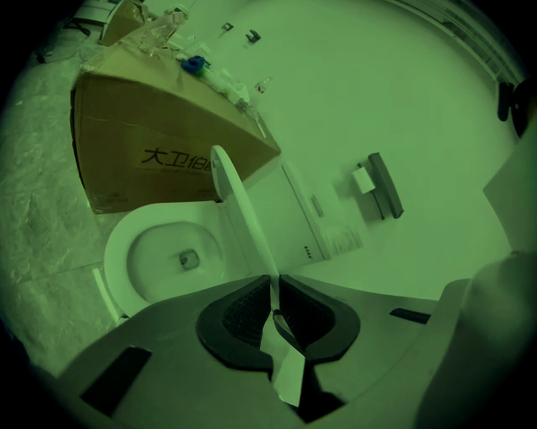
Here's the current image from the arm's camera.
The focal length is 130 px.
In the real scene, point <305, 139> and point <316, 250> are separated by 56.6 cm, point to point.
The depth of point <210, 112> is 28.2 cm.
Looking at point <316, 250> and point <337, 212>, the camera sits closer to point <316, 250>.
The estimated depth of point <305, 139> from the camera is 60.7 cm.
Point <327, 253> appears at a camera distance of 36.1 cm.
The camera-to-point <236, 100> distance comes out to 45.1 cm.
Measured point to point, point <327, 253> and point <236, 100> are 73.1 cm apart.
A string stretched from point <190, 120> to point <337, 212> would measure 68.4 cm.
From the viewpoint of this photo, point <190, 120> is 27.4 cm away.
